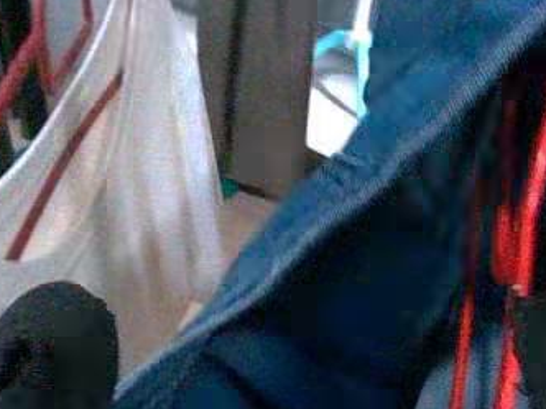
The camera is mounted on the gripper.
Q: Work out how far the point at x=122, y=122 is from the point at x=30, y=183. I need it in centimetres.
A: 12.0 centimeters
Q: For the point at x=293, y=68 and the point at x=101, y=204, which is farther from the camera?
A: the point at x=293, y=68
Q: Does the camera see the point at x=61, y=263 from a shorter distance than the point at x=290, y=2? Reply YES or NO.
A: YES
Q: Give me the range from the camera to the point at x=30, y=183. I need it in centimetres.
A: 35.3 centimeters
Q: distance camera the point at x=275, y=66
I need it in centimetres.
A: 115.7 centimeters
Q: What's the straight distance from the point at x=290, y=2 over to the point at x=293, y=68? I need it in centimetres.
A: 11.1 centimeters
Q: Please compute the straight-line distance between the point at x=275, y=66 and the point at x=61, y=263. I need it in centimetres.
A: 83.6 centimeters
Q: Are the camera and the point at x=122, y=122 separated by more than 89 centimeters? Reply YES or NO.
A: NO
